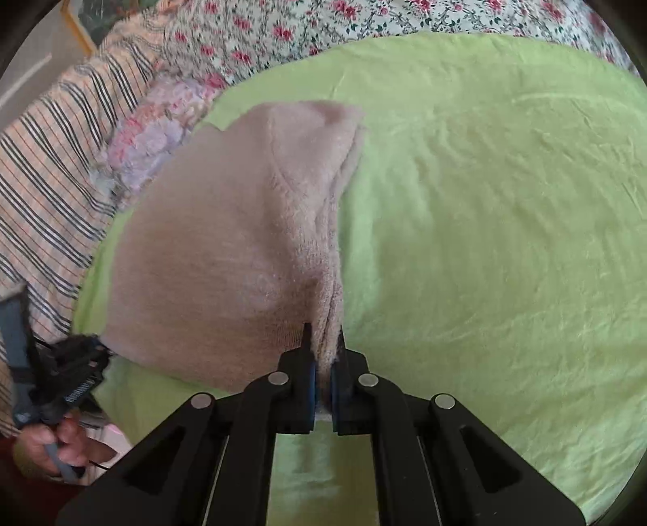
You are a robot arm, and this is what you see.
Of the green sheet near [485, 226] and the knit garment near [227, 242], the one farther from the camera is the knit garment.
The depth of the point at [148, 418] is 6 inches.
For the point at [509, 320] versus the point at [155, 291], the deeper object is the point at [155, 291].
Relative to the camera, the point at [314, 263] sits at a depth of 5 inches.
